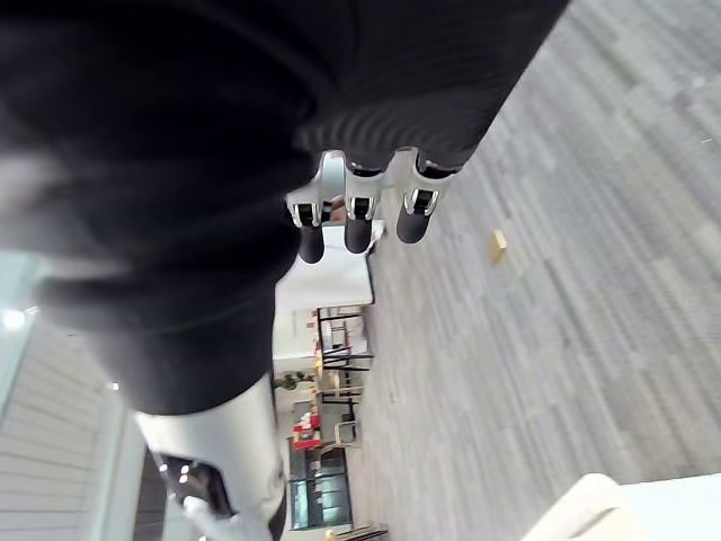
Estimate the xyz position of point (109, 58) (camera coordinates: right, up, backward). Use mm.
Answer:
(-26, 24, -36)

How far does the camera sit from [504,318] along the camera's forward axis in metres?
1.431

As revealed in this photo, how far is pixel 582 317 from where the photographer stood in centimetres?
99.9

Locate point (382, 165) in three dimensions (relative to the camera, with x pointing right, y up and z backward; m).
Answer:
(0.013, 0.047, -0.134)

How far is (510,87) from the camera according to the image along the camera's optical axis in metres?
0.071

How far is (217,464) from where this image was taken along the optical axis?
74mm

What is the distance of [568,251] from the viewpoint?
103.6 centimetres

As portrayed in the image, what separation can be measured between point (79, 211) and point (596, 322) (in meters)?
1.175

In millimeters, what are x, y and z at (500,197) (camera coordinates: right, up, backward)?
(611, 351, -1365)

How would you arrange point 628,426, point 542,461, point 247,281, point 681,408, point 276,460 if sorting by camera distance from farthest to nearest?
point 542,461 > point 628,426 > point 681,408 > point 276,460 > point 247,281

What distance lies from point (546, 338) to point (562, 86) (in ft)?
2.618

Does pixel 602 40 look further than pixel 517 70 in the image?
Yes

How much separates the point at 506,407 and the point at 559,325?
55.5cm

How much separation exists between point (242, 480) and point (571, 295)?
46.96 inches

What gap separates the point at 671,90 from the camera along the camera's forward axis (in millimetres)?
694

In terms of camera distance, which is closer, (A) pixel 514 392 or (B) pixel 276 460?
(B) pixel 276 460

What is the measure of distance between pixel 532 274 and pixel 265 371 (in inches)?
52.46

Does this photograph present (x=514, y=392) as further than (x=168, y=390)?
Yes

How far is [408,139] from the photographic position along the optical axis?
7.3cm

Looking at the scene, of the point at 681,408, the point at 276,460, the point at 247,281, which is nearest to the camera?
the point at 247,281

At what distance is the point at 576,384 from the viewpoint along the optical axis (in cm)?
105.3

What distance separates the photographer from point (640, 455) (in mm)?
851

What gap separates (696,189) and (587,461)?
0.826 metres
